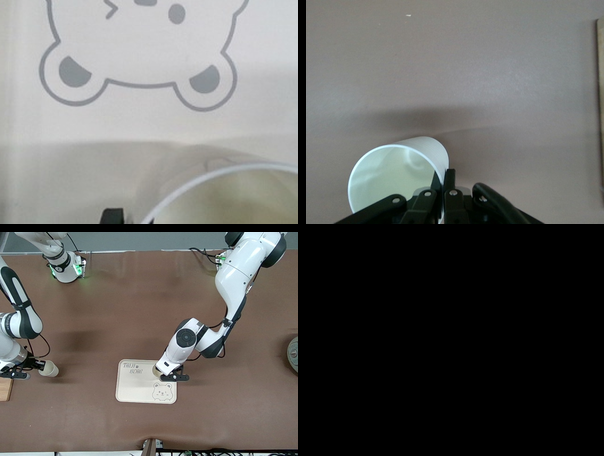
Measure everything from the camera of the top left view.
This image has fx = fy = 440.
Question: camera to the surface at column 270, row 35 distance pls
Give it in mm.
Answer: Close to 217 millimetres.

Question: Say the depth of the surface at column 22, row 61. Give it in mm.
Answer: That's 201 millimetres.

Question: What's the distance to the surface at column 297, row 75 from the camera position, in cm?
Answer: 22.1 centimetres from the camera.

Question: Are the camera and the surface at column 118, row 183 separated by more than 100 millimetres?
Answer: yep

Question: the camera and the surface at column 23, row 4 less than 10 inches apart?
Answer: yep

